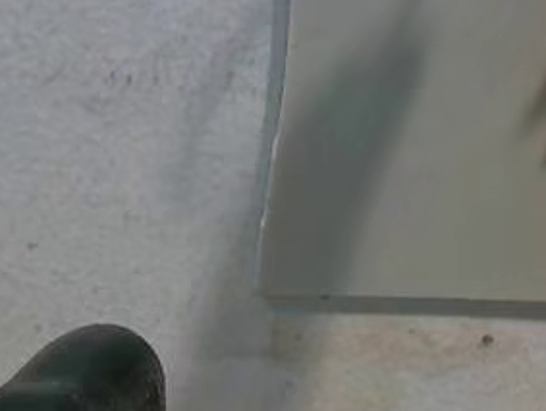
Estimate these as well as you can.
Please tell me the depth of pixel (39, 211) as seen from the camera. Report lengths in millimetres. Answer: Roughly 251 mm.
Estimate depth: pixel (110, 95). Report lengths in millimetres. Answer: The depth is 241 mm.
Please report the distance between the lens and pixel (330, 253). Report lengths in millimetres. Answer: It's about 267 mm away.
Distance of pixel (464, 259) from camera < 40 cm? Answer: Yes.
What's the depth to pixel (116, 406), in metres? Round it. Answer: 0.08 m.
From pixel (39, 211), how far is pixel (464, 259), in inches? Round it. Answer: 6 in or so.
